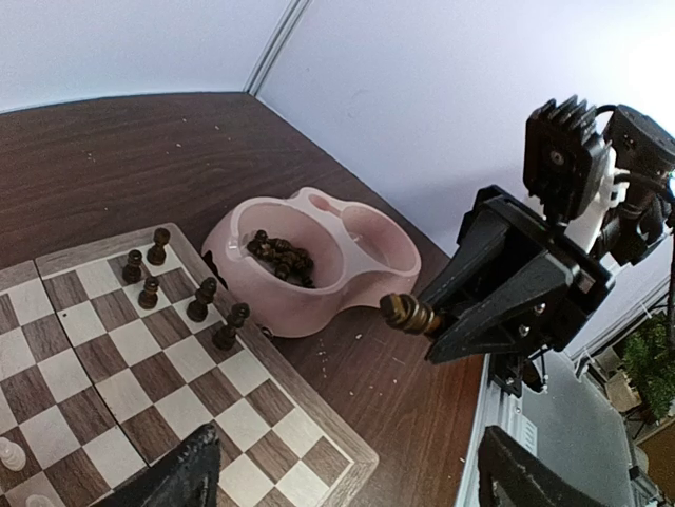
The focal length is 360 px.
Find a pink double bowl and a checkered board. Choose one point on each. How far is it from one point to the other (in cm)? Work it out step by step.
Pink double bowl: at (366, 259), depth ≈ 40.9 cm
Checkered board: at (118, 377), depth ≈ 19.2 cm
Offset in the image plane ≈ 19.0 cm
Depth offset = 40.9 − 19.2 = 21.7 cm
Distance = √(offset in the image plane² + depth offset²) = √(19.0² + 21.7²) = 28.8 cm
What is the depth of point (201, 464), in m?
0.08
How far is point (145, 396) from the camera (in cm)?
19.6
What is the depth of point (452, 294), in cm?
18.4
